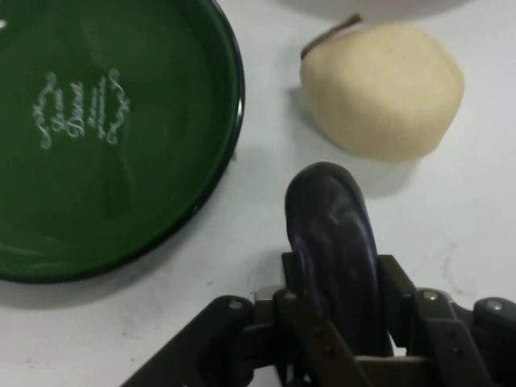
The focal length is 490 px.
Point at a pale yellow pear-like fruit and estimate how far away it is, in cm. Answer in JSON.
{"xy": [383, 89], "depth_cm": 24.8}
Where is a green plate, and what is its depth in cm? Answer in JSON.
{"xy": [113, 137], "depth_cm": 30.6}
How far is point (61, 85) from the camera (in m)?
0.317
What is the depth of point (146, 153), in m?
0.301
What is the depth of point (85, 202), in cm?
29.4
